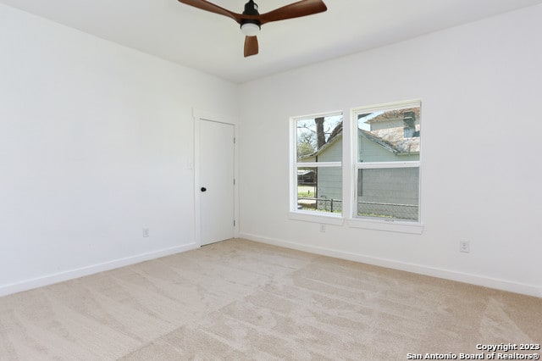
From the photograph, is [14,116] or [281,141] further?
[281,141]

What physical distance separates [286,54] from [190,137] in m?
1.86

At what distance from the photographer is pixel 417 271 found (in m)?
3.25

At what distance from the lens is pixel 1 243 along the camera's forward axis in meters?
2.66

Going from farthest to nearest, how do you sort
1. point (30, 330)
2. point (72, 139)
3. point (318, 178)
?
1. point (318, 178)
2. point (72, 139)
3. point (30, 330)

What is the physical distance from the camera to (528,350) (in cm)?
186

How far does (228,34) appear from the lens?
10.3 feet

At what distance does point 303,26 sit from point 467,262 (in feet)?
10.0

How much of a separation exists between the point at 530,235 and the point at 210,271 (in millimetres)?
3331

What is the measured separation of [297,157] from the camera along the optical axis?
4418mm

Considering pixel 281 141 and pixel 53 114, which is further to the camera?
pixel 281 141

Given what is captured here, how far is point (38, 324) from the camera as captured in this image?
85.7 inches

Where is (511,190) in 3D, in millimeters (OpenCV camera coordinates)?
(2377, 96, 2752)

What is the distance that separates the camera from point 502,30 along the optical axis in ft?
9.08

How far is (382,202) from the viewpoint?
3602 mm

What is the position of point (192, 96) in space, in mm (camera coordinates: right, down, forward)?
(-1208, -1299, 4301)

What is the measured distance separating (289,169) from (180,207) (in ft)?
5.73

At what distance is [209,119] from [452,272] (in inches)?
153

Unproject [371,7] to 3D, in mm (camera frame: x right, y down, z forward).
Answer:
(944, -1629, 2623)

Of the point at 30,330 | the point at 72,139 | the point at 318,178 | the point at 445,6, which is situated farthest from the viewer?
the point at 318,178

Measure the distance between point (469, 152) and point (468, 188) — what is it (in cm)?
39

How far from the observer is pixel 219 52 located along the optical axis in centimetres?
362

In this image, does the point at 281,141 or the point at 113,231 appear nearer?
the point at 113,231
